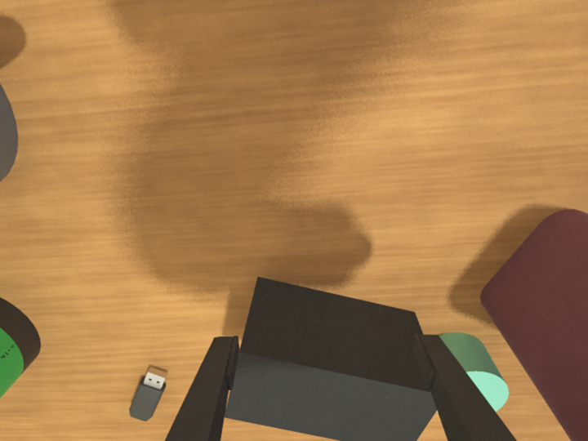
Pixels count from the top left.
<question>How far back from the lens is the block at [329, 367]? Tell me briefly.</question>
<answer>It's about 14.7 centimetres away.</answer>
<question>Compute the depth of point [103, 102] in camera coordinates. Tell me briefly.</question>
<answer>Maybe 15.2 centimetres.</answer>
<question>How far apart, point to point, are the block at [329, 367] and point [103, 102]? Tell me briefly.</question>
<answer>About 15.1 centimetres.</answer>
